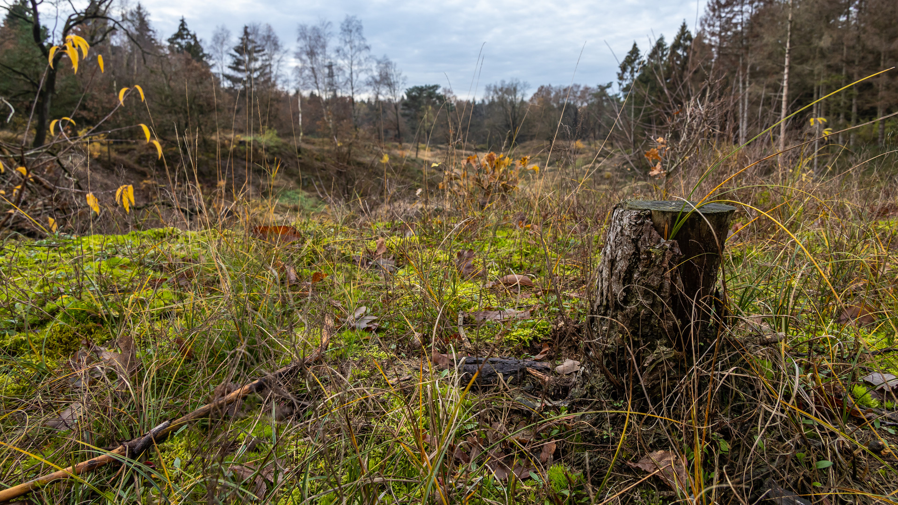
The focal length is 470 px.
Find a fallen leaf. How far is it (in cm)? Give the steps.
Position in the image: (665, 468)
Edge pixels: (628, 461), (689, 481)
Size in pixels = sqrt((689 - 628)^2 + (481 - 461)^2) = 64 px
Real size ≈ 9.0 cm
Distance from the camera = focal length * real size / size in pixels = 470 * 9.0 / 64 = 66.1 cm
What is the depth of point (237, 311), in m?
0.917
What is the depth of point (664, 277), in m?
0.731
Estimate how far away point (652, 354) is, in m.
0.749
